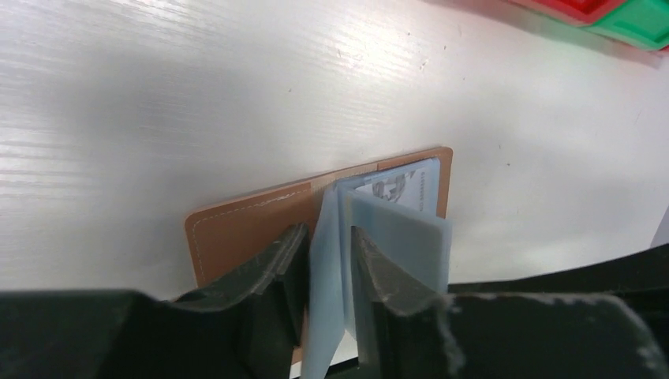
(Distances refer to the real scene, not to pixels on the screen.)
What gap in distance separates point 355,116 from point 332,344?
0.131 metres

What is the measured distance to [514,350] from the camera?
0.030 meters

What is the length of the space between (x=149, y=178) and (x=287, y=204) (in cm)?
5.9

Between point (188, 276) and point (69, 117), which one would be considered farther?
point (188, 276)

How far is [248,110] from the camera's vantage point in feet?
0.459

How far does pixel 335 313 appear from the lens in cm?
18.7

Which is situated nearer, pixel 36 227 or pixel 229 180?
pixel 36 227

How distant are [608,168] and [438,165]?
0.973 feet

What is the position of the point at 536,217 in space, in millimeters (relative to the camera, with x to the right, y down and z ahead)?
(185, 22, 318)

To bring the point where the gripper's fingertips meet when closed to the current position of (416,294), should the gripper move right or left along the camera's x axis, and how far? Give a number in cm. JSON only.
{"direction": "right", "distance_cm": 2.1}

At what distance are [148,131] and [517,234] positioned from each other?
30.1 centimetres

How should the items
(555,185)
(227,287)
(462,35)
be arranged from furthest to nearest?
(555,185), (462,35), (227,287)

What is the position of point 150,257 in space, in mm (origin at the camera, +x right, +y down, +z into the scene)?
(-76, 26, 137)

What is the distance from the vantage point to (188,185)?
13.6 cm

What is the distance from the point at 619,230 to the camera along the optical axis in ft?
1.566

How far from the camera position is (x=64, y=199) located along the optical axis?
0.115m

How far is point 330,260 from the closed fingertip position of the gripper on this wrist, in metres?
0.028

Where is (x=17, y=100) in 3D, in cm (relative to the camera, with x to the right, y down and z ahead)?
(-9.6, -2.8, 10.1)

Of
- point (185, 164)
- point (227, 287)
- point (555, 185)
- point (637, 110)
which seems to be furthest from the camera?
point (637, 110)

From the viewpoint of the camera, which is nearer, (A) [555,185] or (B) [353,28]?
(B) [353,28]

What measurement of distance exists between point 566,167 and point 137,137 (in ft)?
1.141

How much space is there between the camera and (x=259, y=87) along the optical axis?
139mm

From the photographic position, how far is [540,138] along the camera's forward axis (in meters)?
0.276

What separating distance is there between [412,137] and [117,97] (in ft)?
0.469

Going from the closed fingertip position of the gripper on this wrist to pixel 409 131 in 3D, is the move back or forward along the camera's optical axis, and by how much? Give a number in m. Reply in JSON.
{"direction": "forward", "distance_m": 0.044}

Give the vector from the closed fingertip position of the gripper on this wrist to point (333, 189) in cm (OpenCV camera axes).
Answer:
(0.2, -1.8, 2.5)

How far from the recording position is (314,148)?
0.162m
